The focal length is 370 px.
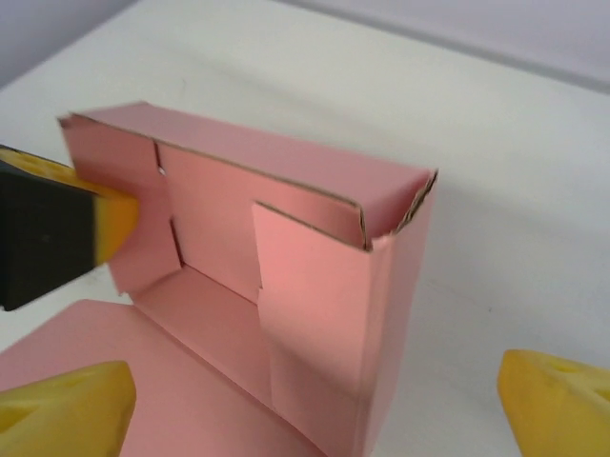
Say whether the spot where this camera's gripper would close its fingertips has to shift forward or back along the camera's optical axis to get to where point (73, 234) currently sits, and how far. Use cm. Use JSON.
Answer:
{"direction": "forward", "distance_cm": 5.7}

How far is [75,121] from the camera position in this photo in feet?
0.544

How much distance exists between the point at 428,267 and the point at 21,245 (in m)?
0.249

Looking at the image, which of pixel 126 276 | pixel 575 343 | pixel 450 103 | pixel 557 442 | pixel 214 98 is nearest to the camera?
pixel 557 442

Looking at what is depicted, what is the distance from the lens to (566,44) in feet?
1.188

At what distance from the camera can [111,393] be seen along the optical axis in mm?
86

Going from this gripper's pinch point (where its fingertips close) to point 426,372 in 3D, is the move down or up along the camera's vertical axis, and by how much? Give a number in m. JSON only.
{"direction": "down", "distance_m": 0.061}

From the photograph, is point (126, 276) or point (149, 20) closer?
point (126, 276)

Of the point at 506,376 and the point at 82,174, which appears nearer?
the point at 506,376

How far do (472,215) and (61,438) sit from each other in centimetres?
30.0

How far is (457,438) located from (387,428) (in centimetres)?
4.2

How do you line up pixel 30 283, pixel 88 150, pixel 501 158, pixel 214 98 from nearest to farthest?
pixel 30 283, pixel 88 150, pixel 501 158, pixel 214 98

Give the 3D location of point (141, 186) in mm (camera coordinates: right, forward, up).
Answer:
(-83, 185, 21)

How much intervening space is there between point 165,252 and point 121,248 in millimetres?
23

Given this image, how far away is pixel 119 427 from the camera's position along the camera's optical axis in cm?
8.9

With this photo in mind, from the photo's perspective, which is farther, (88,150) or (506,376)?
(88,150)

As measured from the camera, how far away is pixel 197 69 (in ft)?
1.473

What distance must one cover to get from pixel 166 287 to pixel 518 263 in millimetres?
247

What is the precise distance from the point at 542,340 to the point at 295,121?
286 mm

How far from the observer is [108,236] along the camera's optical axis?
16.6 centimetres

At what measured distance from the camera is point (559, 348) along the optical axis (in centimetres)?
24.4

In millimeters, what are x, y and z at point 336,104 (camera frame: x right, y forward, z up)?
(31, 390, 130)

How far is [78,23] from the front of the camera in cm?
54.2

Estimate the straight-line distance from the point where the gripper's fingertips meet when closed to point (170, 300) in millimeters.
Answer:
133

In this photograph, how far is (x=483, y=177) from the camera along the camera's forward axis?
1.052 feet

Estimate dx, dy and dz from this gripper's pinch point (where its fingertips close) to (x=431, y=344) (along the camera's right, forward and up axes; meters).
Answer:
(0.084, 0.161, -0.044)

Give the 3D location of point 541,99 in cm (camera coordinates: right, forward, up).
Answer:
(22.9, 36.0, 12.6)
